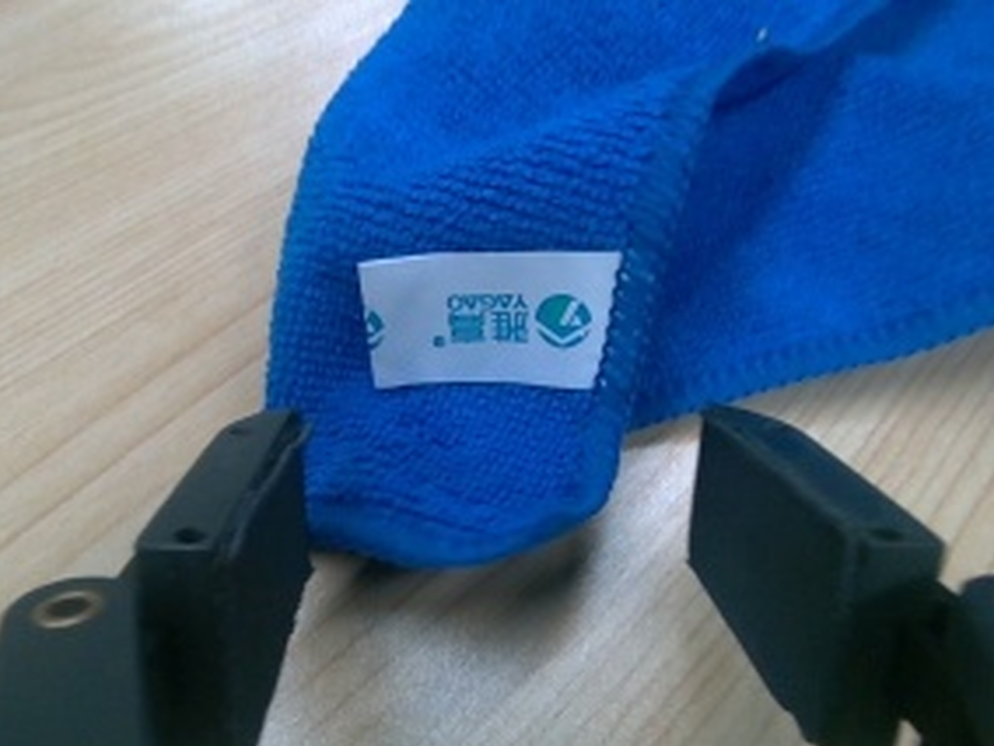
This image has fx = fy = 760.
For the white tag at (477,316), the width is 2.0 cm.
